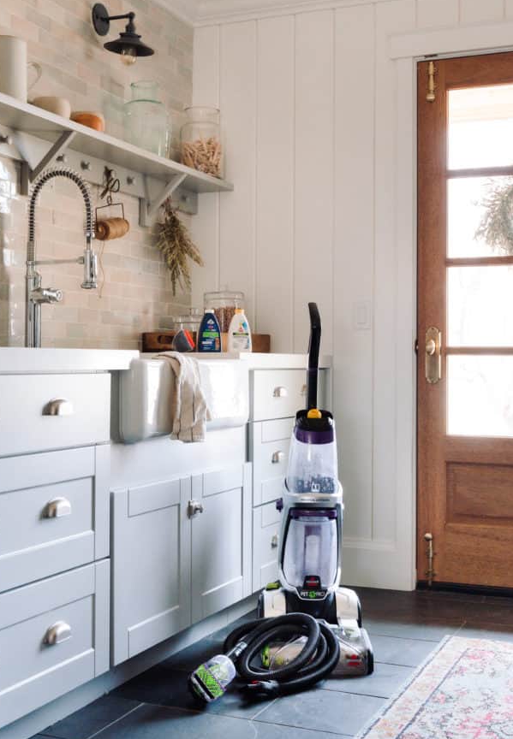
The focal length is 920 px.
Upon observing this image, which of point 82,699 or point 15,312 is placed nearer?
point 82,699

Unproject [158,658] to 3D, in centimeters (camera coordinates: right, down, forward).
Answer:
(-29, 87, 278)

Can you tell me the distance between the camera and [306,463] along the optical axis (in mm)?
2926

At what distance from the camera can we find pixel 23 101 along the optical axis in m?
2.75

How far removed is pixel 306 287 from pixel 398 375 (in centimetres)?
55

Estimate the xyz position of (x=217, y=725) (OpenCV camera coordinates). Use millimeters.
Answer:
(-98, 884, 2288)

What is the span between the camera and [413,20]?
3735mm

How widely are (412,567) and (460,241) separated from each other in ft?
4.37

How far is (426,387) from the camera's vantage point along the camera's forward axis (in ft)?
12.2

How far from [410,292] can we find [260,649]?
5.52ft

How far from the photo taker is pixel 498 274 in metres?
3.65

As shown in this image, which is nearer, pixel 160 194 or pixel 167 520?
pixel 167 520

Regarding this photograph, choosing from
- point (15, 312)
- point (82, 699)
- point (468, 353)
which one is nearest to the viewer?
point (82, 699)

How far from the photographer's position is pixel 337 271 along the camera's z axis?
387 cm

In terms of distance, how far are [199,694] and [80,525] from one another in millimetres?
548

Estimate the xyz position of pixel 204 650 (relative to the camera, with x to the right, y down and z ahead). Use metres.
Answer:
(-0.16, 0.89, 2.90)

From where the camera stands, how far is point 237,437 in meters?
3.19

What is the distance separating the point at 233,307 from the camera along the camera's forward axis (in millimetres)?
3851

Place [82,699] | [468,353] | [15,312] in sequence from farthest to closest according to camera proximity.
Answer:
[468,353] > [15,312] > [82,699]

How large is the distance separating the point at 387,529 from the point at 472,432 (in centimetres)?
53

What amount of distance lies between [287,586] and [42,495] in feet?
3.39

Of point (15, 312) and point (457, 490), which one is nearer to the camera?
point (15, 312)

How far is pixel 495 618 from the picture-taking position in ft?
10.7
